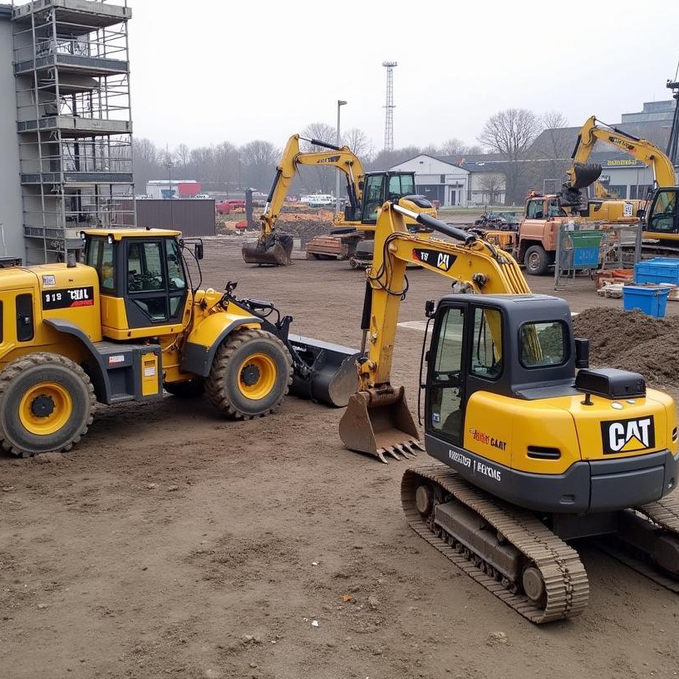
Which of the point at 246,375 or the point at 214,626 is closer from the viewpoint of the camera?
the point at 214,626

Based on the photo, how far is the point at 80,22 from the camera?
81.7 ft

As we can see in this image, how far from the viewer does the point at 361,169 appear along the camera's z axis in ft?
103

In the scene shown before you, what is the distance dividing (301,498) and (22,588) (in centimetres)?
292

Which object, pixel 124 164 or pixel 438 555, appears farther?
pixel 124 164

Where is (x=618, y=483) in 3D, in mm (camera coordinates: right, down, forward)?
(2059, 1060, 5896)

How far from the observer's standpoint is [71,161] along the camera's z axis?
25590 millimetres

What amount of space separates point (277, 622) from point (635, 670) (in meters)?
2.50

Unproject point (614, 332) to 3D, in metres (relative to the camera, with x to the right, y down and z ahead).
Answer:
(4.99, -0.12, 14.46)

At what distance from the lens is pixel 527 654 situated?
5528 mm

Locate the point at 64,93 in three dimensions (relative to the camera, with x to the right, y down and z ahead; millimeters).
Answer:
(-9058, -8099, 25497)

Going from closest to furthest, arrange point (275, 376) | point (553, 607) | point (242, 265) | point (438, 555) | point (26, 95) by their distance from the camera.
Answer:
point (553, 607)
point (438, 555)
point (275, 376)
point (26, 95)
point (242, 265)

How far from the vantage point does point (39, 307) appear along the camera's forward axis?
9501mm

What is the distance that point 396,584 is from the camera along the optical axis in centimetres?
648

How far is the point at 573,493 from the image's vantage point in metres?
5.82

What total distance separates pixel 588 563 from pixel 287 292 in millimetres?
18165

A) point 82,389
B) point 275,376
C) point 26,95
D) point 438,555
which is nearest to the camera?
point 438,555

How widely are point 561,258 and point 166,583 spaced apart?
20.1 metres

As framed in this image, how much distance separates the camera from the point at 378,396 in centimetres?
940

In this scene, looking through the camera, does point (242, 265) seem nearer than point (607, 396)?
No

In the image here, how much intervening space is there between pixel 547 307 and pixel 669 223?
2153cm

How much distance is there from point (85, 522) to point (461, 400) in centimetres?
386

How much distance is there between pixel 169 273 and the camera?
1037 cm
